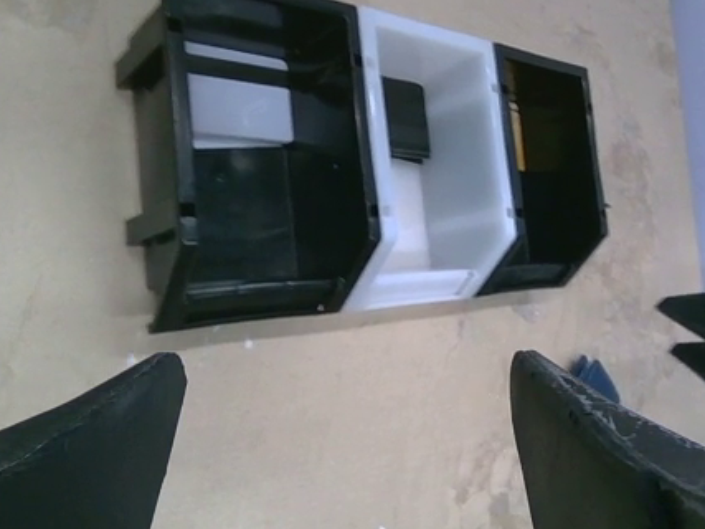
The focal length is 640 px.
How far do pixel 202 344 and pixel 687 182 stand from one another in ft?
2.175

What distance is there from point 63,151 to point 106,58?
0.061 m

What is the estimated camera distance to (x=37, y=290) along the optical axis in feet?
1.083

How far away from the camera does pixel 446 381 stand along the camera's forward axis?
49.5 cm

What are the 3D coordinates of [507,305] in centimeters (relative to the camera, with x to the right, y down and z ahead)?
(13.3, 3.5, 54.7)

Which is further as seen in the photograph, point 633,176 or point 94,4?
point 633,176

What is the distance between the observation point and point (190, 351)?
0.376m

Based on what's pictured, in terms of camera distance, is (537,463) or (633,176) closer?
(537,463)

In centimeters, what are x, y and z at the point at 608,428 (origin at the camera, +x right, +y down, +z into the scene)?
(3.8, 2.4, 9.4)

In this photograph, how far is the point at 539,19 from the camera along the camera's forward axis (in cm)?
62.4

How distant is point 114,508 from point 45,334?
0.250 metres

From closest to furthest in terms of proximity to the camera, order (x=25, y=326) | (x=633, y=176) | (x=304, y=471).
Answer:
(x=25, y=326) < (x=304, y=471) < (x=633, y=176)

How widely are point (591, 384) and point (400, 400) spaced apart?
223mm

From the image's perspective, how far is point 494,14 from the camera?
582mm

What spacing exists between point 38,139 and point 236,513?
235 mm

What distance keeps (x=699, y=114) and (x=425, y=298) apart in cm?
58.0

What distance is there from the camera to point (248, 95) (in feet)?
1.322

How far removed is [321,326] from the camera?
0.431 metres

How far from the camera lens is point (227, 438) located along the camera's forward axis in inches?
15.10

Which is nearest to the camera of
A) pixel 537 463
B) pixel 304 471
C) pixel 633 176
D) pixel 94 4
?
pixel 537 463

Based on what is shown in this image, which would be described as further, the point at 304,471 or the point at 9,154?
the point at 304,471

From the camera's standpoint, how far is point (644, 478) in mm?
76

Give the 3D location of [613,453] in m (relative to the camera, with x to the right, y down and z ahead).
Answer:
(0.035, 0.026, 0.085)
